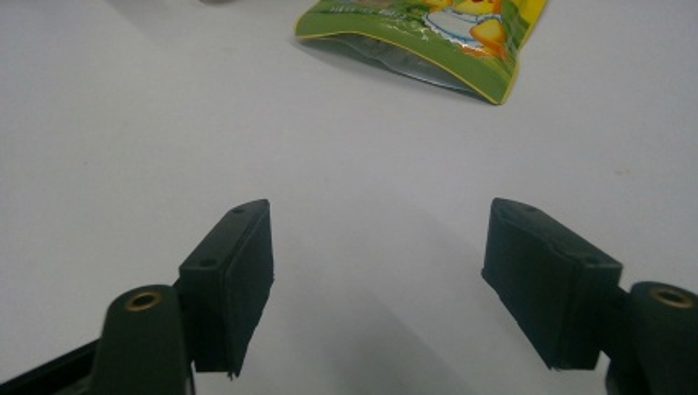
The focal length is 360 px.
The camera's distance to pixel [641, 23] is greater than its distance to pixel [578, 119] by 66 mm.
The distance between the lens and pixel [111, 199] is 167 mm.
Measured in 3D, the distance from pixel [111, 199] to pixel [578, 119] is 250 mm.
